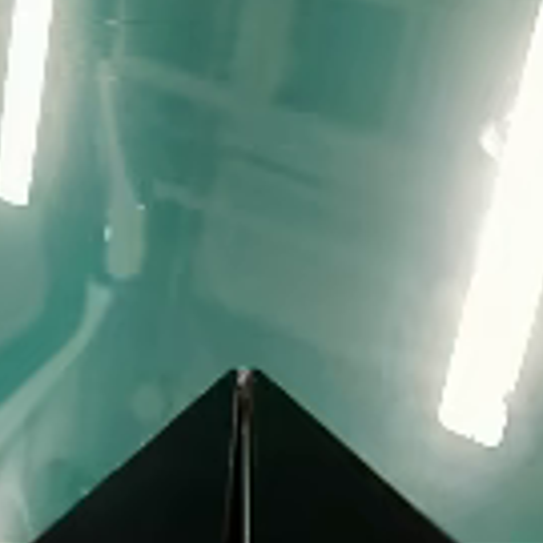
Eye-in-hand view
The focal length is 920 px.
**So how far away from us is the spot at pixel <368, 130> in this picture, in mm?**
345 millimeters

**distance from camera to the spot at pixel <452, 376>, in mm?**
341 millimeters

**Where along the depth axis is the spot at pixel <146, 456>, counting from the camera, in mm?**
127 millimeters

**Give me the range from the camera to the spot at pixel <412, 231>. (Unit: mm)**
342 millimeters

**How far does the camera sit from the spot at pixel <351, 287>, in mm?**
360 millimeters

**Is the separation between the spot at pixel <528, 291> and the camera under 520 millimeters?**
yes

**Give the depth of the spot at pixel <380, 70> relative to the camera. (Unit: mm)**
339 millimeters

